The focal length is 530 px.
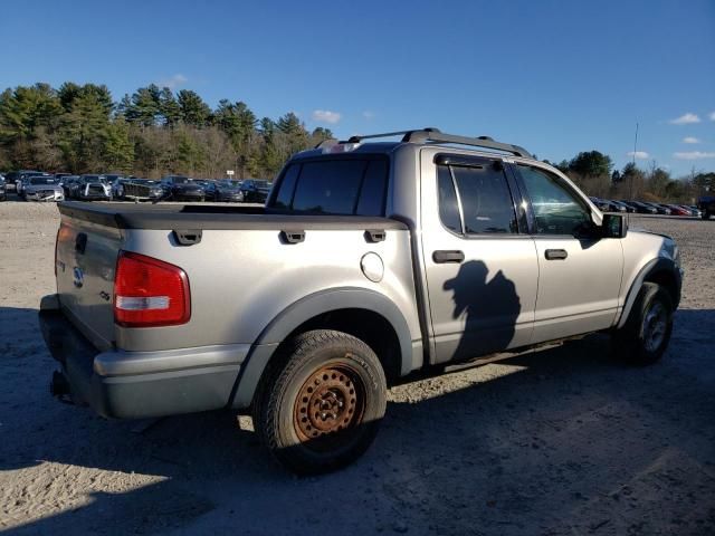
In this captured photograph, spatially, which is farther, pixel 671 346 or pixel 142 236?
pixel 671 346

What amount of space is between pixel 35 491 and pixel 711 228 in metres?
35.4

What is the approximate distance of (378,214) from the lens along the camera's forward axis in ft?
11.3

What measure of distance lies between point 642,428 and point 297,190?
3.17 metres

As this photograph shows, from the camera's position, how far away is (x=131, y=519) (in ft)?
8.60

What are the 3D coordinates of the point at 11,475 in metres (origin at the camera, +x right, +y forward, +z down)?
(-1.96, 2.99, 1.18)

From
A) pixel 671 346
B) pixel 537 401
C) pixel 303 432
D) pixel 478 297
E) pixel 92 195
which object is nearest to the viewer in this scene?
pixel 303 432

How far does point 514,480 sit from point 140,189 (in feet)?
114

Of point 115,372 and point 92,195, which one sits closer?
point 115,372

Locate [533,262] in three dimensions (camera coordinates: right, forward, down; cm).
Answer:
(131, 391, -4)

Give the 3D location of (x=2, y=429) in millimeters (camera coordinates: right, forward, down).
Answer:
(-2343, 3477, 1066)

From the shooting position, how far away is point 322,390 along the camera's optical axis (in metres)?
3.03

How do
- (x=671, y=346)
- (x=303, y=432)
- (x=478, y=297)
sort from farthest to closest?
1. (x=671, y=346)
2. (x=478, y=297)
3. (x=303, y=432)

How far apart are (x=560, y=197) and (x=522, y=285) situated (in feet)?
3.20

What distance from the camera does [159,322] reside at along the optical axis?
2.44 meters

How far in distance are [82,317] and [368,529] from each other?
198 centimetres

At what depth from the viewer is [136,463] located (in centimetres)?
317

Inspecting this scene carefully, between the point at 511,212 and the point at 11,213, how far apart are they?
22.7m

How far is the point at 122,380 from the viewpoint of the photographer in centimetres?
241

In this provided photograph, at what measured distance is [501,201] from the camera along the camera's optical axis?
12.7 ft

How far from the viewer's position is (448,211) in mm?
3520

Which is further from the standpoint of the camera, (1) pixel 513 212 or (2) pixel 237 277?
(1) pixel 513 212

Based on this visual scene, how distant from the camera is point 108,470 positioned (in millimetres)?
3088
